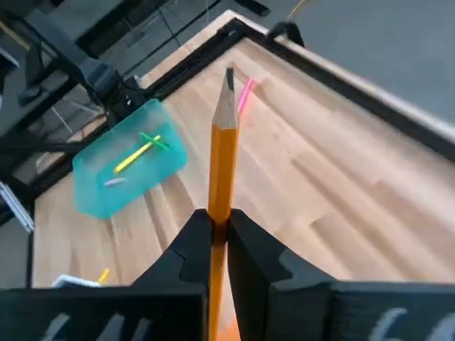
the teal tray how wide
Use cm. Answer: 26.6 cm.
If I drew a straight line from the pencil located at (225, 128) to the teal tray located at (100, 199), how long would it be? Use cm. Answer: 65.4 cm.
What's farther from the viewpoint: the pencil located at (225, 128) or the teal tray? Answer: The teal tray.
